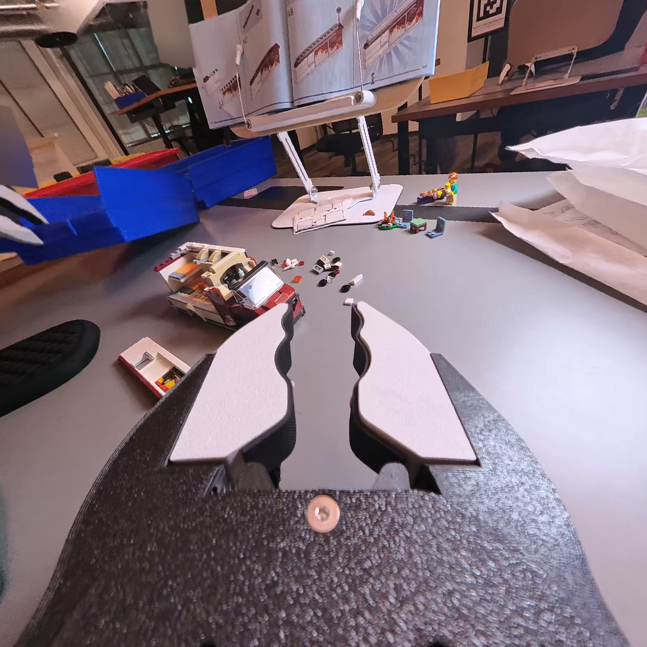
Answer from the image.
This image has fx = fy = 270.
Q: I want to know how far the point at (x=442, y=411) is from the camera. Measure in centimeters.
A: Somewhere near 7.3 centimeters.
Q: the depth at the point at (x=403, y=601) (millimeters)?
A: I'd estimate 40 millimeters.
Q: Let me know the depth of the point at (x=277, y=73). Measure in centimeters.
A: It's 36.9 centimeters away.
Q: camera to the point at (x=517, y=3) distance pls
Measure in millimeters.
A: 1074 millimeters from the camera.
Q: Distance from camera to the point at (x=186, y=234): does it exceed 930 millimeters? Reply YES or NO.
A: NO
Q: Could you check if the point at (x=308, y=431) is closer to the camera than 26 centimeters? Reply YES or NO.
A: YES
